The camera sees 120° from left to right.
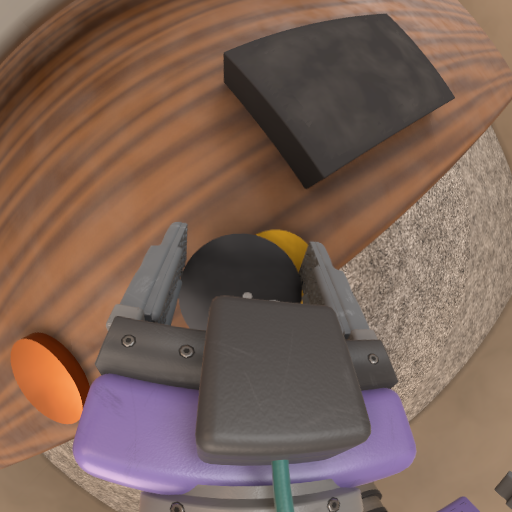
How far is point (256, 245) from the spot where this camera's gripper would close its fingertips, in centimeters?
0.9

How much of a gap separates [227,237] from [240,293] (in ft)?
0.12

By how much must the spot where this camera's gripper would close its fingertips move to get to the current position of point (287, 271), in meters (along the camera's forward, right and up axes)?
(-0.004, 0.026, -0.014)

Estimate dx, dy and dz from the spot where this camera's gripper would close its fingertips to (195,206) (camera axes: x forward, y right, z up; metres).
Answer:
(0.037, -0.044, 0.037)

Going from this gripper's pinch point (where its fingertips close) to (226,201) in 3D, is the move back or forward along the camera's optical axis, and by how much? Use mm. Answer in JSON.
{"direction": "forward", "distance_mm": 40}

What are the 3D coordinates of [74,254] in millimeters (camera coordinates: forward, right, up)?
(185, -170, 1)

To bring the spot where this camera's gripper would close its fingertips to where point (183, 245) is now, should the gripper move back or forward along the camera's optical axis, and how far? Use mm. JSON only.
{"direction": "back", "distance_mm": 20}

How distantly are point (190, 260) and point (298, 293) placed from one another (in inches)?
2.84

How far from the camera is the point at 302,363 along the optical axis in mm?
44

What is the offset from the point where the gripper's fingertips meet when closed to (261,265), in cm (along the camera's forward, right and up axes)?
(-0.5, 1.0, -1.0)

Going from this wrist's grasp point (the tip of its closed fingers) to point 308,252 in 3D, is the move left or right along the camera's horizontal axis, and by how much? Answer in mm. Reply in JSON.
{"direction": "right", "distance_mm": 40}

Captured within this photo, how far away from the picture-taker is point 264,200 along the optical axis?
0.20 meters

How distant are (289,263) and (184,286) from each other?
0.07 metres

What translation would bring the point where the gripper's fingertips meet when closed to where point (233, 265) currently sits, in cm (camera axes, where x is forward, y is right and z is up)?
(-0.7, -0.8, -1.0)

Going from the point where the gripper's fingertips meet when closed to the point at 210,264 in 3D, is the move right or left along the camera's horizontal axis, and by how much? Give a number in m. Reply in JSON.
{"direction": "left", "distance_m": 0.022}

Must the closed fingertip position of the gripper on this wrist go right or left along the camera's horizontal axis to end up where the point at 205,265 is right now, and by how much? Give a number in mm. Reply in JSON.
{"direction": "left", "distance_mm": 25}

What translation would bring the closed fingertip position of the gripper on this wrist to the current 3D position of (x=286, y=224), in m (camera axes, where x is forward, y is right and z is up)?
(0.046, 0.032, 0.023)

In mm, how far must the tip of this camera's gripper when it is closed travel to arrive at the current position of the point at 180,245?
46

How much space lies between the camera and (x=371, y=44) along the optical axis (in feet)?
0.51

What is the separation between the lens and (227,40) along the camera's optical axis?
184mm
